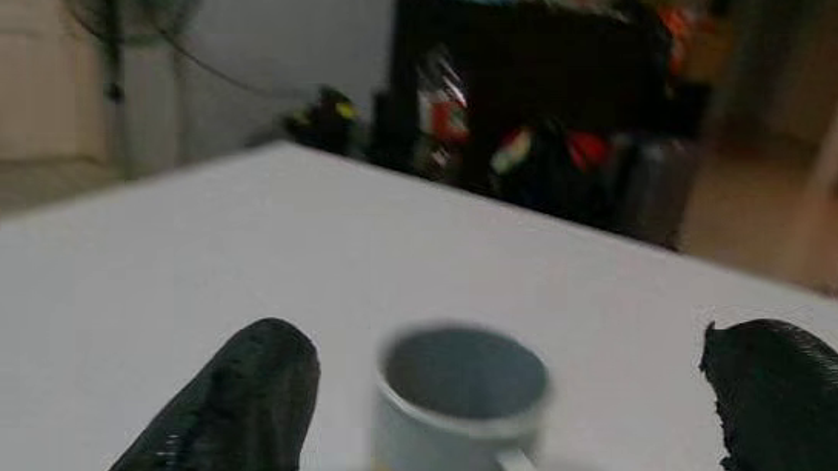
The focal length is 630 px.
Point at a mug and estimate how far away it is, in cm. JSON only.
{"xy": [463, 393], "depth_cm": 30.1}
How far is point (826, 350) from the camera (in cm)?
8.1
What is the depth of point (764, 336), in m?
0.09
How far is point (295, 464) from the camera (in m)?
0.09
